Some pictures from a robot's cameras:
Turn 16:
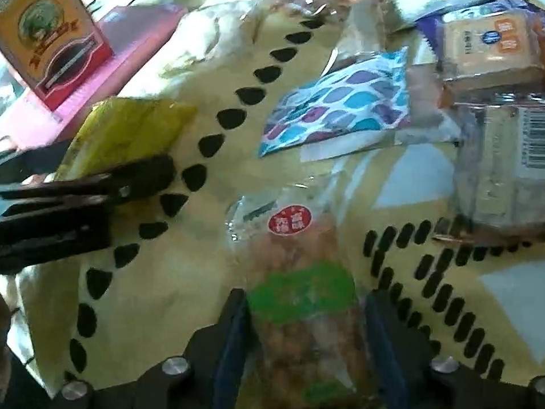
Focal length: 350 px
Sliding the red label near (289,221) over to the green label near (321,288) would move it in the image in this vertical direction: down.
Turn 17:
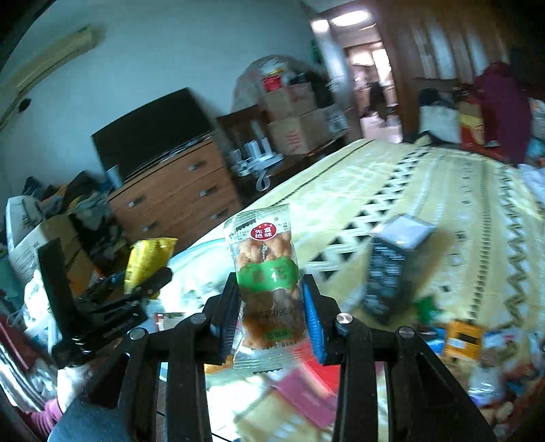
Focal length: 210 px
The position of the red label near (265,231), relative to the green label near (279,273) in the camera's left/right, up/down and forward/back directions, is 0.3 inches to the left, 0.9 inches up and 0.3 inches forward.
